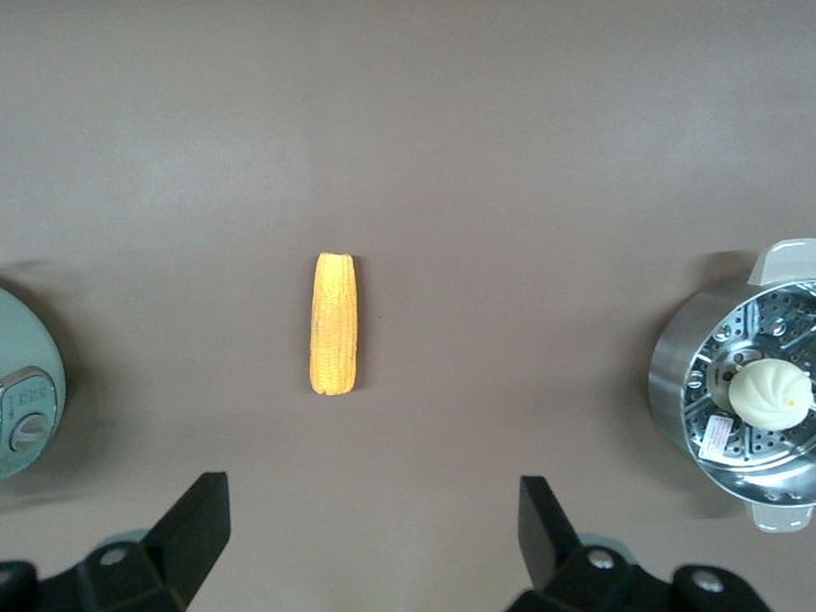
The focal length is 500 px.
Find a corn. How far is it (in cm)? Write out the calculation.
Location: (333, 347)
Edges: (333, 254), (333, 394)
Size in pixels = 394 - 254 = 140 px
Physical size ~ 15.1 cm
Distance from the camera = focal length * physical size / size in pixels = 500 * 15.1 / 140 = 53.9 cm
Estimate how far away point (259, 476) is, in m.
0.600
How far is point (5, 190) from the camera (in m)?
0.543
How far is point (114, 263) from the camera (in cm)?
55.6
